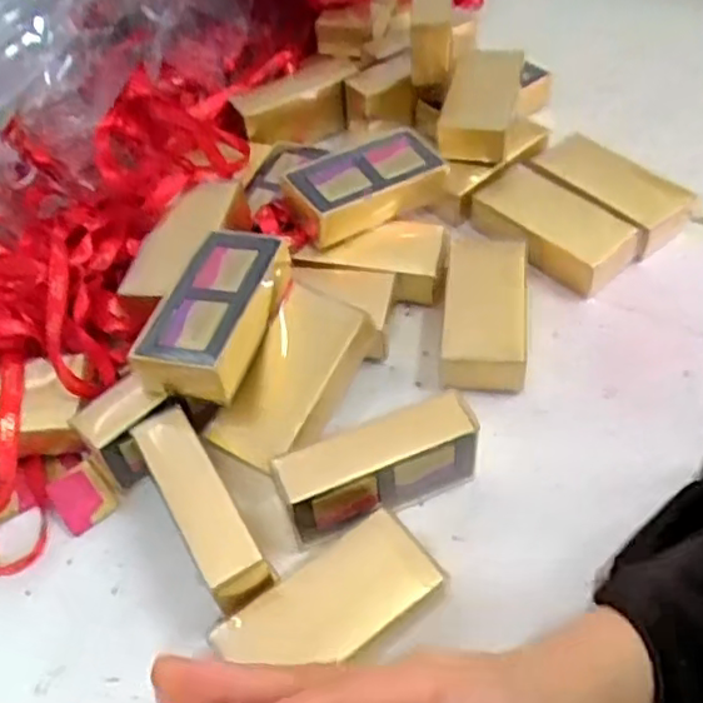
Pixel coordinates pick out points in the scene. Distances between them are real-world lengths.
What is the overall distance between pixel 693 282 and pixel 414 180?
8.80 inches

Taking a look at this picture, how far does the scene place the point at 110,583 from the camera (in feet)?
1.42

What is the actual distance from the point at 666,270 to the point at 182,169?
1.270 feet

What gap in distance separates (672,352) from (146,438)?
1.165 ft

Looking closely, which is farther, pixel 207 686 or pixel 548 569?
pixel 548 569

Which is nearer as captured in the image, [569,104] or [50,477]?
[50,477]

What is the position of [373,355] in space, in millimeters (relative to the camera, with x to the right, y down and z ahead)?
(15, 3, 514)

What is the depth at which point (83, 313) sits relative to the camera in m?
0.51

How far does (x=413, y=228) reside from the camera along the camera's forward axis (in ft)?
1.82

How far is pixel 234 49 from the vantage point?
2.413ft

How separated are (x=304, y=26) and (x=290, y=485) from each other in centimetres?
55.5

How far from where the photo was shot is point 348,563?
0.40 meters

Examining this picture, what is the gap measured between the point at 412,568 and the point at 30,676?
21.7 centimetres

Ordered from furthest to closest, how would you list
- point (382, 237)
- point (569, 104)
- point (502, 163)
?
point (569, 104), point (502, 163), point (382, 237)

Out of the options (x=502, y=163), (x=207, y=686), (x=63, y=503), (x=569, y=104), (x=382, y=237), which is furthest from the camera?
(x=569, y=104)

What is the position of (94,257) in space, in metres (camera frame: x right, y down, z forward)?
(-0.183, -0.067, 0.523)

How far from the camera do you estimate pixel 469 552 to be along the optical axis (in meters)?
0.42

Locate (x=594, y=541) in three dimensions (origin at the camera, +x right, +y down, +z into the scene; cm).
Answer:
(13.9, 10.9, 42.1)

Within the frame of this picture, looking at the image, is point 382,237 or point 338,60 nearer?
point 382,237

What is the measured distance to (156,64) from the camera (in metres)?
0.66

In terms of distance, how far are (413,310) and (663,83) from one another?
0.43 meters

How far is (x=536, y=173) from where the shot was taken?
0.59 metres

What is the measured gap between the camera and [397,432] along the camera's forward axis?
1.367 ft
